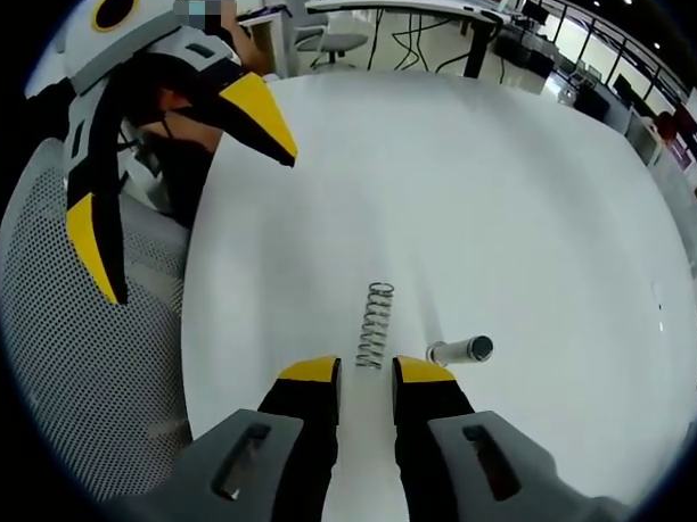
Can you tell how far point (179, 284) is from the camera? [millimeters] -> Estimated at 164 mm.
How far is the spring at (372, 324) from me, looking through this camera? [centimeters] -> The camera is 14.4 cm from the spring at (372, 324).
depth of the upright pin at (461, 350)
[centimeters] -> Roughly 9.0 cm.
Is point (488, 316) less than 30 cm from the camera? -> yes
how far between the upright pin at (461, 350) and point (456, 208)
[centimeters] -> It's about 12.7 cm.
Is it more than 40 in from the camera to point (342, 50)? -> yes
